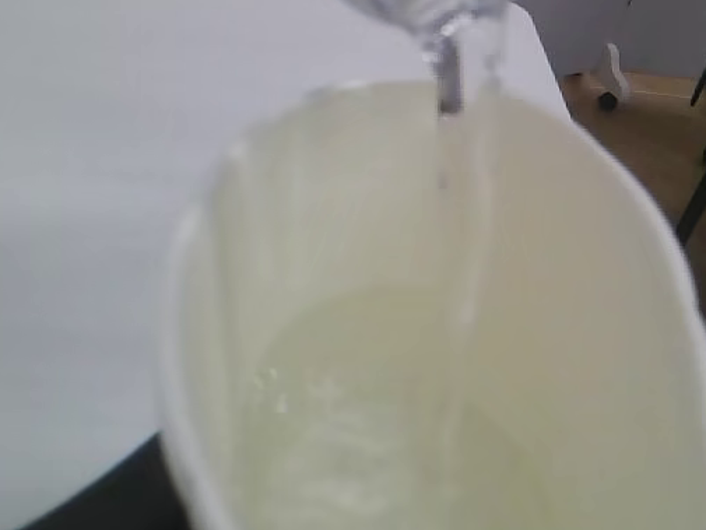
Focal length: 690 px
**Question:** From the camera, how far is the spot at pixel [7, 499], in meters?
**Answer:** 0.204

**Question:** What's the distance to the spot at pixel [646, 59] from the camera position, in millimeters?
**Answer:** 1860

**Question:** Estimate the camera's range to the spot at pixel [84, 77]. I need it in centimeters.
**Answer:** 36.8

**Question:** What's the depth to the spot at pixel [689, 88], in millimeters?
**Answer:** 1898

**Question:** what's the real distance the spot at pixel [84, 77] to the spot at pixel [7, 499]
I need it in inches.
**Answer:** 9.3

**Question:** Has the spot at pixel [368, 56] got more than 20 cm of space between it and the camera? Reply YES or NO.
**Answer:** YES.

